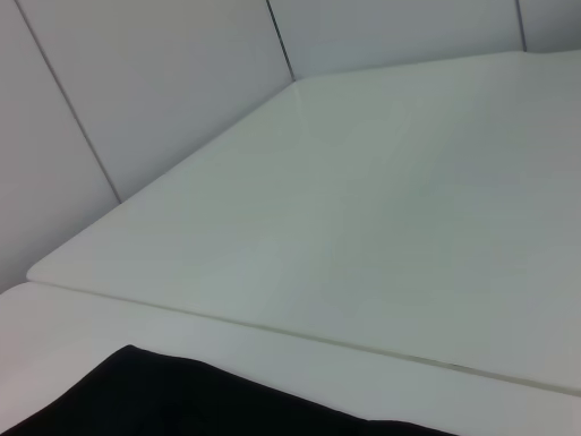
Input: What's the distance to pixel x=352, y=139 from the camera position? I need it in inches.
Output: approx. 34 in
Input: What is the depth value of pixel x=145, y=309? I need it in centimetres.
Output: approx. 65 cm
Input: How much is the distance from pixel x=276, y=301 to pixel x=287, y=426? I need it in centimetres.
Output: approx. 16 cm
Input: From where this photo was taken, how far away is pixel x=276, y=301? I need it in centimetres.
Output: approx. 58 cm
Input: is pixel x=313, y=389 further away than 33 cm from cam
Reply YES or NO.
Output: YES
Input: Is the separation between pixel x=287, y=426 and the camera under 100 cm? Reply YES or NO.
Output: YES
